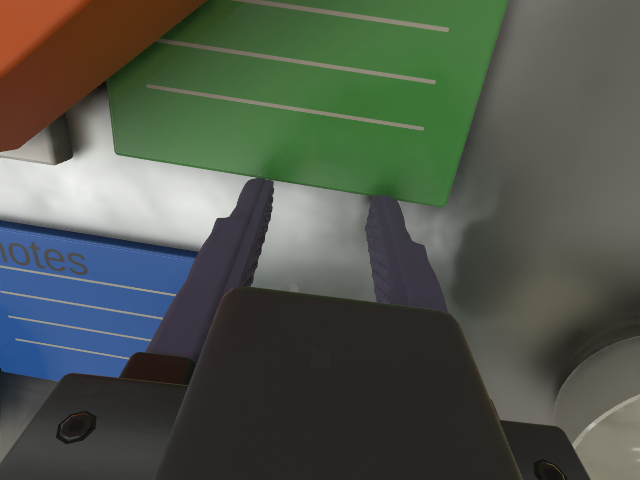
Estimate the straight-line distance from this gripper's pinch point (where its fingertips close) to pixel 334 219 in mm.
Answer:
22

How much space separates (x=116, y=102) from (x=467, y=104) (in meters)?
0.14

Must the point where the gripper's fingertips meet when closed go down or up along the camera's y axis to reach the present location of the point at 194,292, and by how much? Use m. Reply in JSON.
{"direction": "down", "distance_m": 0.028}

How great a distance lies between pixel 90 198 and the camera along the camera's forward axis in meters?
0.20

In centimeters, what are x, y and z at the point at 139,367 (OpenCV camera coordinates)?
(-3.3, 2.3, 7.2)

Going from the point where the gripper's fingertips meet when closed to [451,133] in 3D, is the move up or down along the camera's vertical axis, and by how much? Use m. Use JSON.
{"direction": "up", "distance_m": 0.028}

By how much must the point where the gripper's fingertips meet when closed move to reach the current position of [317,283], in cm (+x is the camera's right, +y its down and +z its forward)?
(-0.2, 3.8, 3.8)

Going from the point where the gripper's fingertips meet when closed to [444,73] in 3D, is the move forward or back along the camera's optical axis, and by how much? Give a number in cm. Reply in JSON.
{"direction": "back", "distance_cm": 2.0}

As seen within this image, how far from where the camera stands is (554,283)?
7.56 inches

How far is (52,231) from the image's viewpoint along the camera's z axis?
20.4 cm

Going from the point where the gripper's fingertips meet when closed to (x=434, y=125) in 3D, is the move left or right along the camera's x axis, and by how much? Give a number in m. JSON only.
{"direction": "right", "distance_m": 0.045}

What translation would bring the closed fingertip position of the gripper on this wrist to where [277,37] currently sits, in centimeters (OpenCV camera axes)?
(-1.6, -6.1, -2.0)

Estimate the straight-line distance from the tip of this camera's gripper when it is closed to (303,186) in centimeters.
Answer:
1.9

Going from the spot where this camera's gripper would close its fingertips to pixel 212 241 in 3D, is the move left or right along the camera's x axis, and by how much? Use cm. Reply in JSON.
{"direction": "left", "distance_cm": 3.2}

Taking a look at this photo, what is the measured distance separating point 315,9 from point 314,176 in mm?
63

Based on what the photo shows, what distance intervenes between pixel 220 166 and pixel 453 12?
10.8 cm

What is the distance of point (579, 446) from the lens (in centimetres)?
21.5

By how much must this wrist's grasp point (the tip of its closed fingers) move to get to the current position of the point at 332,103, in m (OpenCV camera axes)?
(0.005, -0.039, -0.011)

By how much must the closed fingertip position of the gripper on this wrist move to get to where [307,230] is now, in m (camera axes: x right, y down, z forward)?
(-0.007, 0.010, 0.025)

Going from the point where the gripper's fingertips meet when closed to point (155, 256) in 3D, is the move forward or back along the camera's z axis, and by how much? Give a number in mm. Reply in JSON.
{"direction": "forward", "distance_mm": 32}
